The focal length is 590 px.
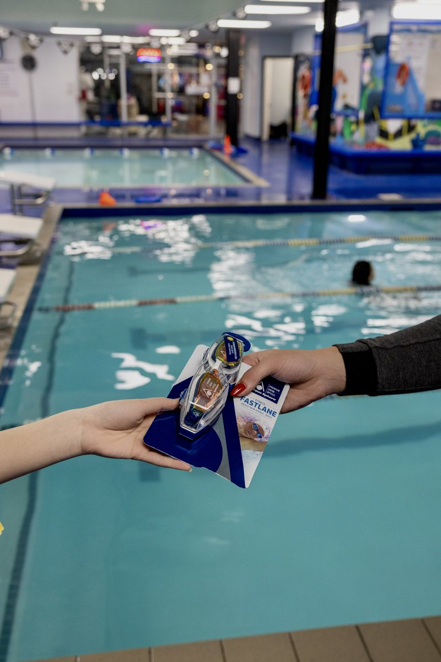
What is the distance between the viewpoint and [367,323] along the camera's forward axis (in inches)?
192

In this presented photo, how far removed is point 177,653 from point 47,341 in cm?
309

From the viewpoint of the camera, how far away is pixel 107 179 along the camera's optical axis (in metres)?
11.5

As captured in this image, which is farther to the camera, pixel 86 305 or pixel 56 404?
pixel 86 305

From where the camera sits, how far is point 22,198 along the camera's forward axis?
8633mm

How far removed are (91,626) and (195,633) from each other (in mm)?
373

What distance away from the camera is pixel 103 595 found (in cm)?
224

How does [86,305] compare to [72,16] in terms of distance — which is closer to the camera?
[72,16]

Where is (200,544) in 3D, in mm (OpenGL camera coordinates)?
(-84, -919, -2537)

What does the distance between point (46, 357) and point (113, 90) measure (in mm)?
16922

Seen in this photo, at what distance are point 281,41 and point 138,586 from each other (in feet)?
65.7

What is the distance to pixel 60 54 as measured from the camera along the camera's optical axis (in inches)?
720

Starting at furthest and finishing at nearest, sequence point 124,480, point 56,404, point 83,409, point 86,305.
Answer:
point 86,305
point 56,404
point 124,480
point 83,409

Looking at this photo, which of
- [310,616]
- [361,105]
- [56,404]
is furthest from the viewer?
[361,105]

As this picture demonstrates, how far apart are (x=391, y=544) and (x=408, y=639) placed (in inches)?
28.2

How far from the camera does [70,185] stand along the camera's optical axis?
10664 mm

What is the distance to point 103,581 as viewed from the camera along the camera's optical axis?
230 centimetres

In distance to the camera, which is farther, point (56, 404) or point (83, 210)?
point (83, 210)

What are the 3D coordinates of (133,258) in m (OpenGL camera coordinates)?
(-0.98, 0.82, -6.61)

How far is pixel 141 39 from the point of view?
13703 millimetres

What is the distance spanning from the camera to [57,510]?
9.01ft

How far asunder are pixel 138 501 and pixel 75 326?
2.28 meters

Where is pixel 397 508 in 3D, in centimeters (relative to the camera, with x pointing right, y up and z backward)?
(85, -85, -281)
